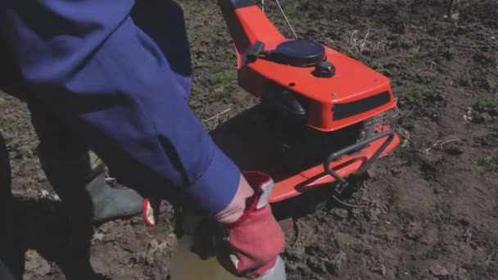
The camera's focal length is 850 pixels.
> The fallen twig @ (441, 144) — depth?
2.43 metres
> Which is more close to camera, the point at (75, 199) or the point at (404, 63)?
the point at (75, 199)
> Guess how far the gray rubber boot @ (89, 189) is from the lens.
2.21 metres
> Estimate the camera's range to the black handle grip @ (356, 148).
1.99 metres
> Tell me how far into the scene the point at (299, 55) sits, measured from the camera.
2.03 metres
